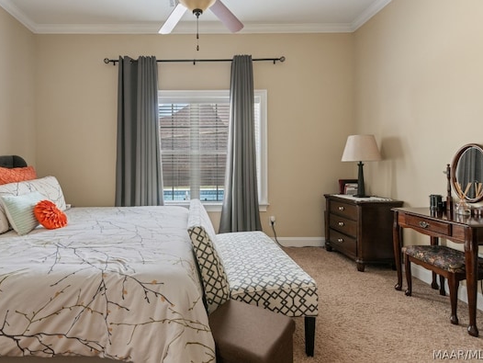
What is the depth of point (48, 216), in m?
2.184
